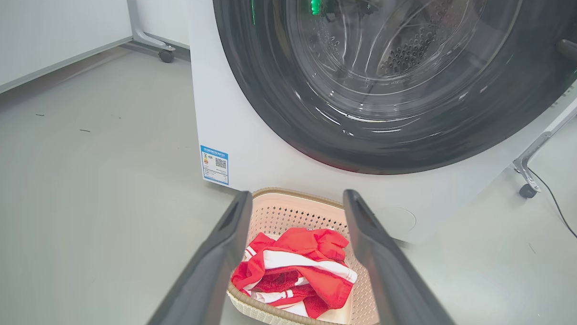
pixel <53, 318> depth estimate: 31.0 cm
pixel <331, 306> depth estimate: 38.6 cm
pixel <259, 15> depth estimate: 30.1 cm
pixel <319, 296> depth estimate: 38.8 cm
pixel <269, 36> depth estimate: 31.7 cm
